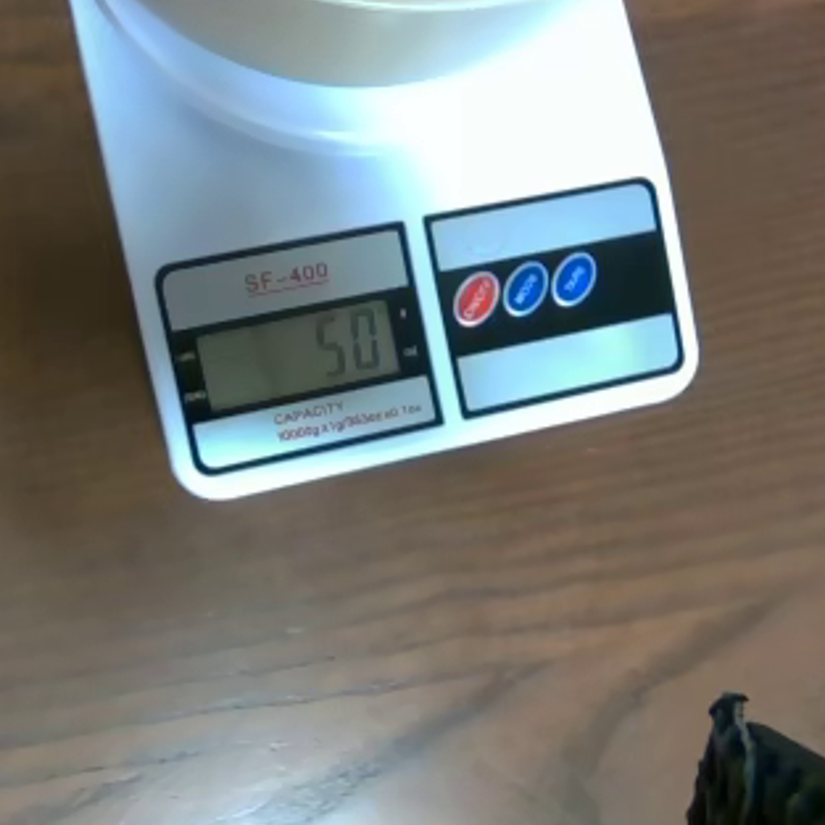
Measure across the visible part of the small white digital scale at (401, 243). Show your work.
Actual size ≈ 14.9 cm
Edge pixels: (126, 251), (657, 135)
Apparent size = √((657 - 126)² + (251 - 135)²) = 544 px
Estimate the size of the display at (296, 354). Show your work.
Actual size ≈ 5.0 cm
Edge pixels: (205, 374), (391, 335)
Apparent size = √((391 - 205)² + (374 - 335)²) = 190 px
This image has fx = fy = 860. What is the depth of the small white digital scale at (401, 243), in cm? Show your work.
Depth = focal length × actual size / apparent size = 860 × 14.9 / 544 = 23.6 cm
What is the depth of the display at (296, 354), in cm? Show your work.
Depth = focal length × actual size / apparent size = 860 × 5.0 / 190 = 22.6 cm
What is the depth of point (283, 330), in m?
0.223
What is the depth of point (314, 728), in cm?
23.5
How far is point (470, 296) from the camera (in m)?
0.230
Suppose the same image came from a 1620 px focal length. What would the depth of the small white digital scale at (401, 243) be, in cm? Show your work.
Depth = focal length × actual size / apparent size = 1620 × 14.9 / 544 = 44.4 cm
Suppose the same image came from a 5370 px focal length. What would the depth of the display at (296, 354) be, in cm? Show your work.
Depth = focal length × actual size / apparent size = 5370 × 5.0 / 190 = 141.3 cm
